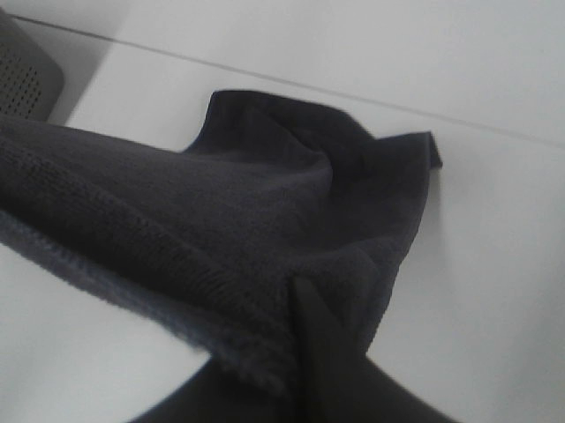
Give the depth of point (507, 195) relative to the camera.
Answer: Around 48.7cm
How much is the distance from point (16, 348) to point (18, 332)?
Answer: Around 1.8cm
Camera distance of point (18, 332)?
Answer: Around 52.1cm
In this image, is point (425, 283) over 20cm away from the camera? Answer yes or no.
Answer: Yes
